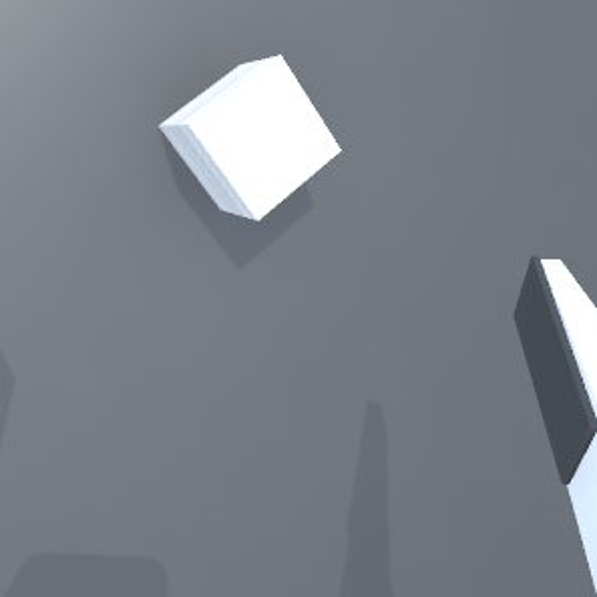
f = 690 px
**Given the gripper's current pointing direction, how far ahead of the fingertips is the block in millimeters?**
I'd say 50mm.

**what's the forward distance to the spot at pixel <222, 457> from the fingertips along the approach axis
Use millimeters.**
Roughly 18mm.

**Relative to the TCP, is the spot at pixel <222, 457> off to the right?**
nope

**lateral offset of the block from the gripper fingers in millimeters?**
Something like 3mm to the left.

